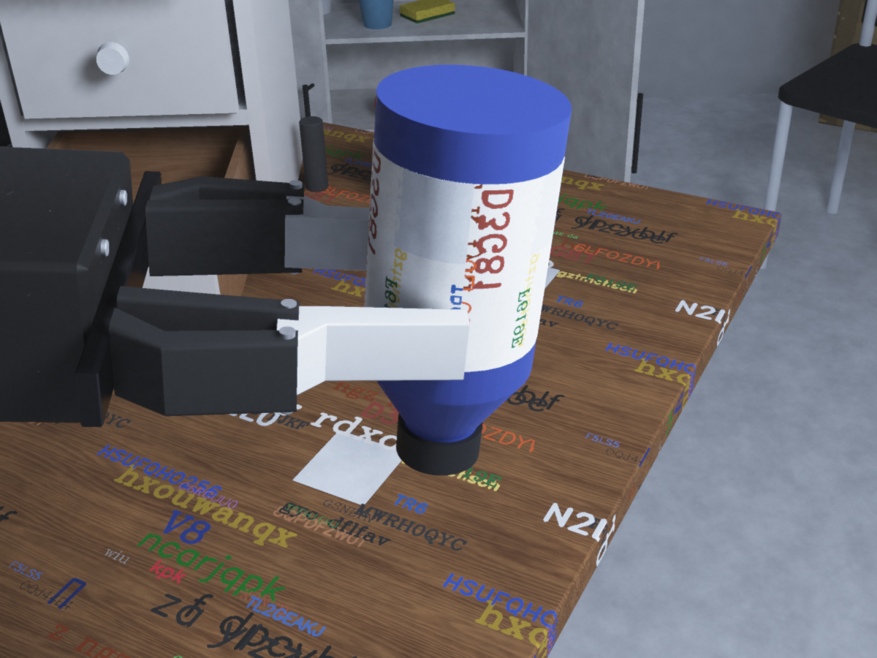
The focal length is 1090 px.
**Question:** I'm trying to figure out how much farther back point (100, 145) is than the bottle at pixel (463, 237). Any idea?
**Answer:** Point (100, 145) is 0.760 meters farther back.

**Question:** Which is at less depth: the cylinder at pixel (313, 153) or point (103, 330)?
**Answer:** Point (103, 330), I think.

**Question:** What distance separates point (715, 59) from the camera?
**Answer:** Point (715, 59) sits about 3.546 meters away.

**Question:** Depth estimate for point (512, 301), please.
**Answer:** About 0.331 meters.

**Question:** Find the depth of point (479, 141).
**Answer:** I'd estimate 0.298 meters.

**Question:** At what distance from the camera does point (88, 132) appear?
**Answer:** I'd estimate 1.067 meters.

